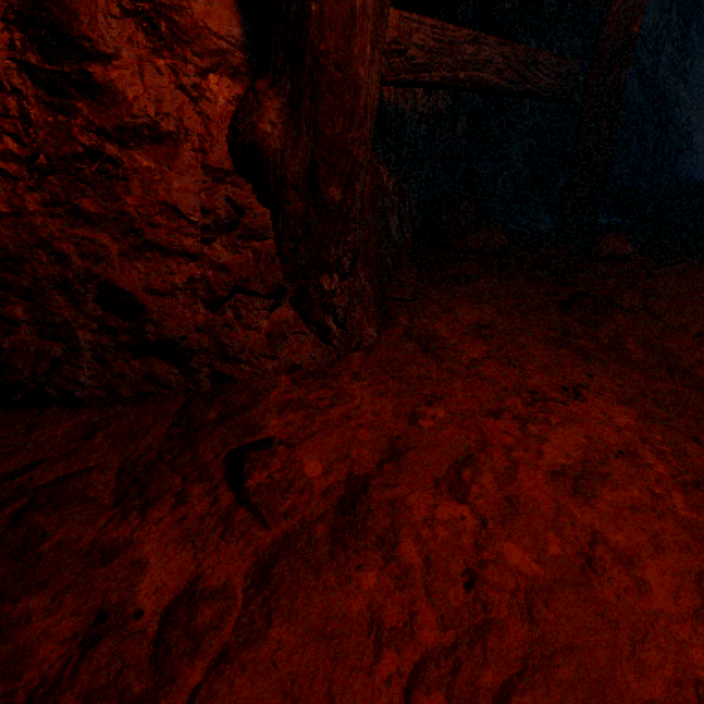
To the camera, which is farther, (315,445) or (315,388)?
(315,388)

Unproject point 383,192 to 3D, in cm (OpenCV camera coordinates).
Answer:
(14, -72, 254)

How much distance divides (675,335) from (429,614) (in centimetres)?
176

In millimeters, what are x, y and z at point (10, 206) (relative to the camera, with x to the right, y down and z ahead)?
(-756, -332, 1325)

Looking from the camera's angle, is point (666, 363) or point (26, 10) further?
point (666, 363)

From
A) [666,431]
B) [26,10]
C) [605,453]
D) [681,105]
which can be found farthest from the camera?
[681,105]

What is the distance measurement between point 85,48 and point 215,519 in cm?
102

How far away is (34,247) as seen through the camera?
4.46ft

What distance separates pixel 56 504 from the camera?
121 centimetres

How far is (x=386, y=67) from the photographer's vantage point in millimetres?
1877

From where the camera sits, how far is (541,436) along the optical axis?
1.45m

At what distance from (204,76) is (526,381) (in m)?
1.18

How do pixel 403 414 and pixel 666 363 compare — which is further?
pixel 666 363

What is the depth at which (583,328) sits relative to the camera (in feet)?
7.40

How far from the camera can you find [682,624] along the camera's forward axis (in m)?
1.06

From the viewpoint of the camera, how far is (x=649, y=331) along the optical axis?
7.57 ft

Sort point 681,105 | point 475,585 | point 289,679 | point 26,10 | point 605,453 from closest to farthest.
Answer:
1. point 289,679
2. point 475,585
3. point 26,10
4. point 605,453
5. point 681,105

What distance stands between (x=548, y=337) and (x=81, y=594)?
1.58 metres

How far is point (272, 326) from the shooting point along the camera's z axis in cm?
154

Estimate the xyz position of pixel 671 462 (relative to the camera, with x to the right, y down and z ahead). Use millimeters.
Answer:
(818, 271, 1506)

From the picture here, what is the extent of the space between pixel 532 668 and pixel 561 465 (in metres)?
0.50

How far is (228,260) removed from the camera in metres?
1.45

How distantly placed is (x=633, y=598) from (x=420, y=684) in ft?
1.43
